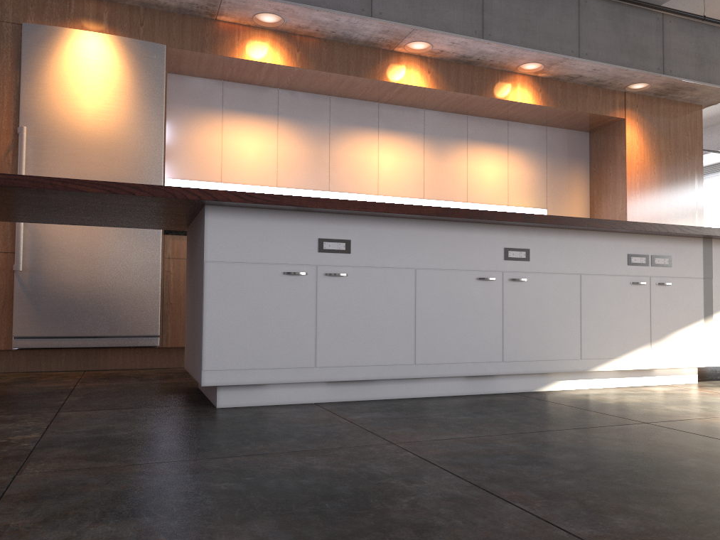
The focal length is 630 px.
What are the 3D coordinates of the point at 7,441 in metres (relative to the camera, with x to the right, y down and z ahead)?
(-1.18, 0.57, 2.14)

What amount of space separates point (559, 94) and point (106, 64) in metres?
4.07

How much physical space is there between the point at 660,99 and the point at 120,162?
212 inches

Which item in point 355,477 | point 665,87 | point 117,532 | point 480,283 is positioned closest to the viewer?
point 117,532

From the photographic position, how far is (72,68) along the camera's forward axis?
4.60 meters

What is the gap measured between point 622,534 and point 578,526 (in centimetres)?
9

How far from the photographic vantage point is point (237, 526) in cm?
130

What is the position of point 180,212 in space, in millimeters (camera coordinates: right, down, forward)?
(-856, -277, 3059)

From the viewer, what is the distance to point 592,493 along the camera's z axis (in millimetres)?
1512

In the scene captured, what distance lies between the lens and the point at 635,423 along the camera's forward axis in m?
2.45

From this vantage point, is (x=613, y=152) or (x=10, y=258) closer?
(x=10, y=258)

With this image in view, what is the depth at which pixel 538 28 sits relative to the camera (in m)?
5.49

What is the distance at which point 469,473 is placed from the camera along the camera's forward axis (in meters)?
1.70

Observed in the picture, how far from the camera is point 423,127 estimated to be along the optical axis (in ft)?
20.4

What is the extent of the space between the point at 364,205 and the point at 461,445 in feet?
4.30

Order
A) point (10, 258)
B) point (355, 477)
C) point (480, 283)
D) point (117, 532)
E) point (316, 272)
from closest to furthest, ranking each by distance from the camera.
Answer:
point (117, 532) < point (355, 477) < point (316, 272) < point (480, 283) < point (10, 258)

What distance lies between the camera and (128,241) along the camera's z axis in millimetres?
4658

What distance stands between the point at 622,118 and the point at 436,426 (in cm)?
515

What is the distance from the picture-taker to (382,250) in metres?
3.12

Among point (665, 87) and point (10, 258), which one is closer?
point (10, 258)

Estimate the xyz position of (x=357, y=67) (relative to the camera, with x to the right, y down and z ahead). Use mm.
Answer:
(-24, -1732, 5421)

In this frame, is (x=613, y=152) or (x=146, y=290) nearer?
(x=146, y=290)

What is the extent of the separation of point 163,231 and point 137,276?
389 millimetres
